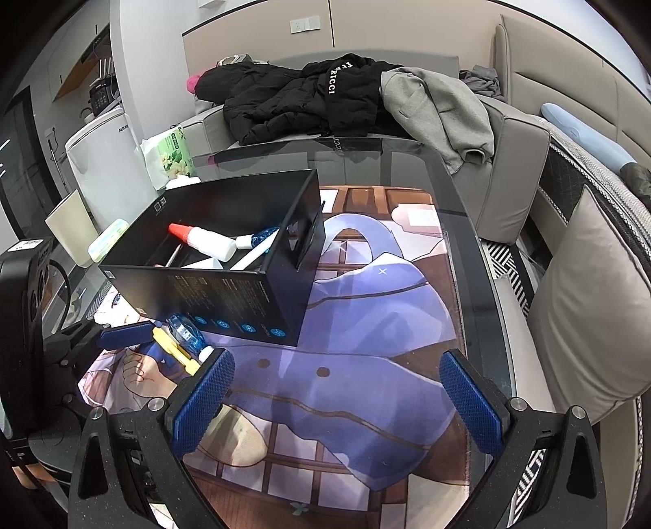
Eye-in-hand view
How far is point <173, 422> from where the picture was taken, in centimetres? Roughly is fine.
Around 6cm
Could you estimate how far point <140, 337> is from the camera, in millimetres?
Around 160mm
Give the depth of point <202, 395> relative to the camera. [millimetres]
Around 76mm
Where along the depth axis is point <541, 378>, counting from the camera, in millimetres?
Around 387mm
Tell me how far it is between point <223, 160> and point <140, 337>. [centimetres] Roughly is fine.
Around 47cm
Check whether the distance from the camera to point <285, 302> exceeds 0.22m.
No
